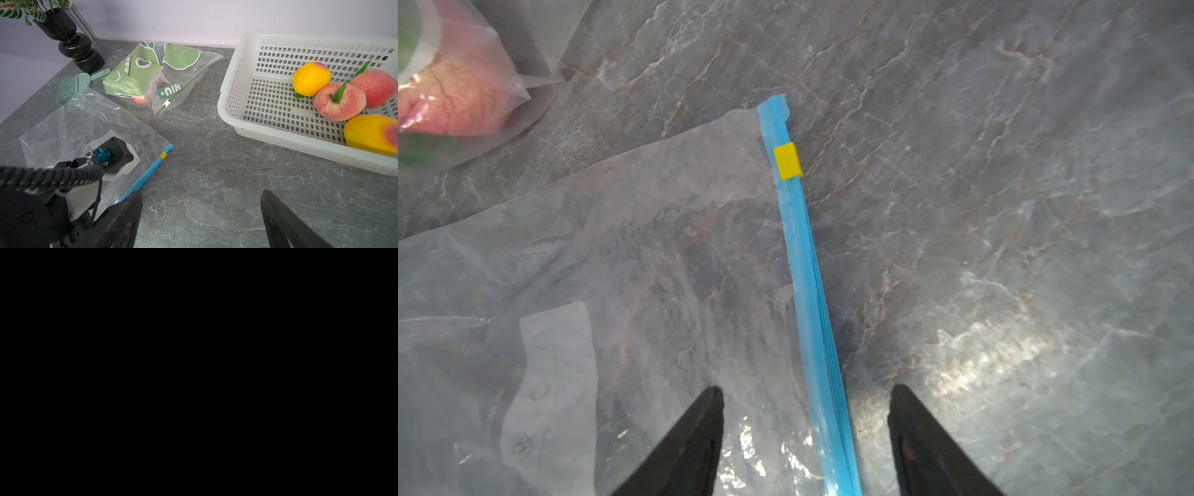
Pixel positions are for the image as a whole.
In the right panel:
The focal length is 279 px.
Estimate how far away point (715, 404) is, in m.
0.091
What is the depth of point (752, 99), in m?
0.134
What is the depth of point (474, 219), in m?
0.174
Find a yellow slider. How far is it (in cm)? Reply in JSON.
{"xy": [788, 162], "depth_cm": 12.6}
